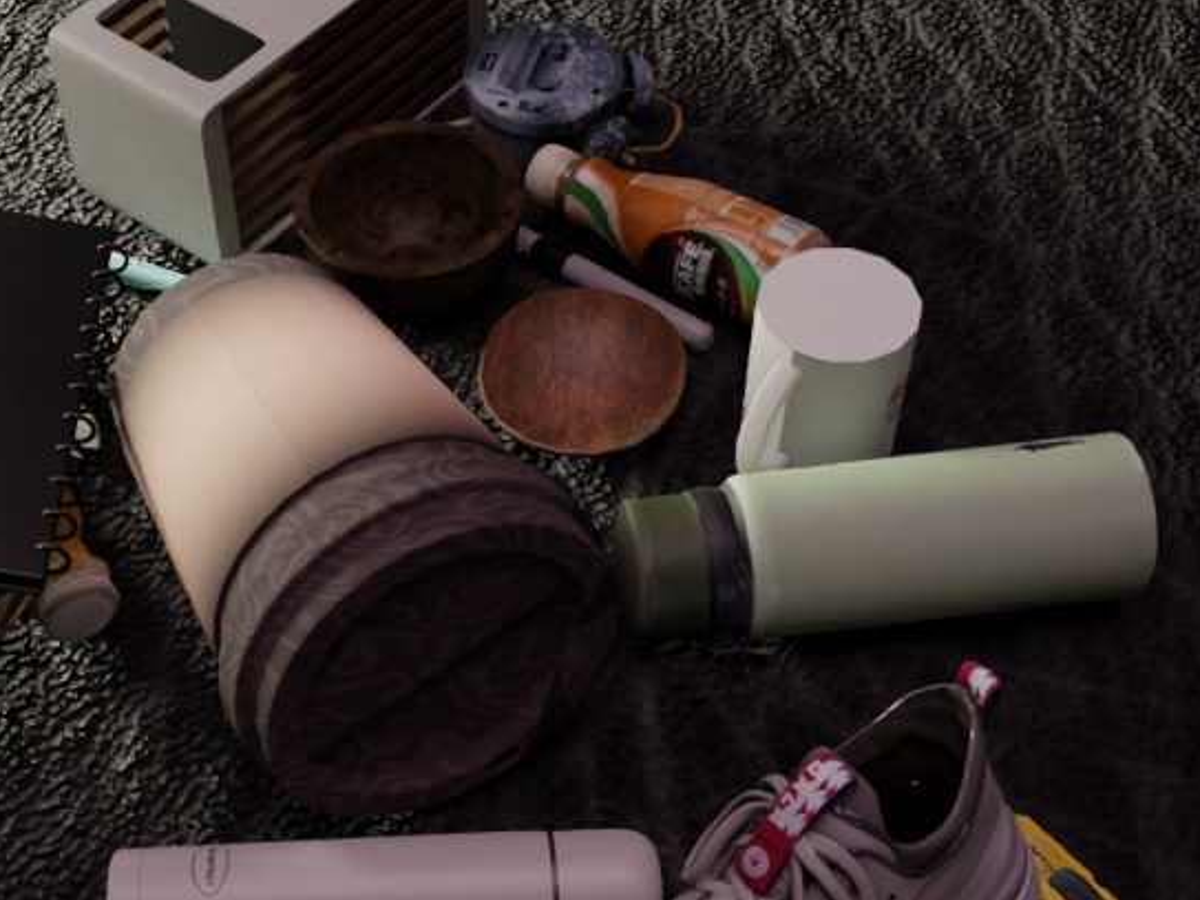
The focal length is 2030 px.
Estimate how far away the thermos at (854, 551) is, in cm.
91.6
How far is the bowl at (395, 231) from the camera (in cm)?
107.8
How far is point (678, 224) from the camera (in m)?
1.03
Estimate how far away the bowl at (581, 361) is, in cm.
102.2
